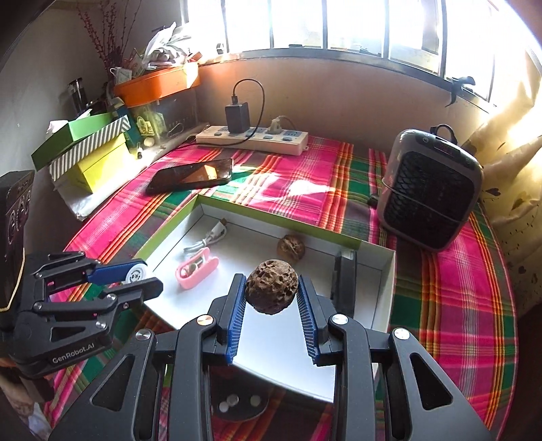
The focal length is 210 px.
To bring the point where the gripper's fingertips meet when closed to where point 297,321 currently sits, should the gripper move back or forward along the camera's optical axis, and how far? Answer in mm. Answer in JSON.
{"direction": "forward", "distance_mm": 43}

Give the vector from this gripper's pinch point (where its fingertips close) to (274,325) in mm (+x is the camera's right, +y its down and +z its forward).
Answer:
(3, 50, 42)

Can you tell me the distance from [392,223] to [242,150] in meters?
0.32

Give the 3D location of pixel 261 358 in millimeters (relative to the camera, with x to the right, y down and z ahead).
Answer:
(-7, 109, 151)

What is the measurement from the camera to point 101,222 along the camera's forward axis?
0.29 metres

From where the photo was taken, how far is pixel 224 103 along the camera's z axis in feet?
1.76

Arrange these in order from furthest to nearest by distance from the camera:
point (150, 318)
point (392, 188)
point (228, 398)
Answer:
point (392, 188)
point (150, 318)
point (228, 398)

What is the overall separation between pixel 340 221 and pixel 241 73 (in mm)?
485

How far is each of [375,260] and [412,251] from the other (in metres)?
0.07

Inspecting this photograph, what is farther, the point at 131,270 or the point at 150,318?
the point at 150,318

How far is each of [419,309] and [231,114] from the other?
46.3 centimetres

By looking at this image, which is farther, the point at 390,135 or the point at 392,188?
the point at 390,135

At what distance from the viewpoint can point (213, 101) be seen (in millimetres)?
543

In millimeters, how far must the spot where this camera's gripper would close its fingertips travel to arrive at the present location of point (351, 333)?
69

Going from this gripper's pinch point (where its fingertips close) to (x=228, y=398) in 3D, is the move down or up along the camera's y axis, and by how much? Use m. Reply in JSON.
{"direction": "down", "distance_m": 0.087}

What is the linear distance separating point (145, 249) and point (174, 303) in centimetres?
6.5

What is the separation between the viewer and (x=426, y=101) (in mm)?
291

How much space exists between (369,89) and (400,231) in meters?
0.34

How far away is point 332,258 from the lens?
0.21m

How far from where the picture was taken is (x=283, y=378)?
0.14 metres

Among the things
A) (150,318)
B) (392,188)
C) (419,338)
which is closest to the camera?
(419,338)

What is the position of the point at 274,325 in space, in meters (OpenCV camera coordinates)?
(0.004, 0.086, 0.171)

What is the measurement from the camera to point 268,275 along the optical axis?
0.10 meters

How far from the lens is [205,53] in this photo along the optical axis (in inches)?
16.81

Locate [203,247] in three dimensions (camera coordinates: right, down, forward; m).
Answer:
(-0.076, 0.023, 0.231)

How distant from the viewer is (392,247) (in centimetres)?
22.3

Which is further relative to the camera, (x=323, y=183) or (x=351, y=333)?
(x=323, y=183)
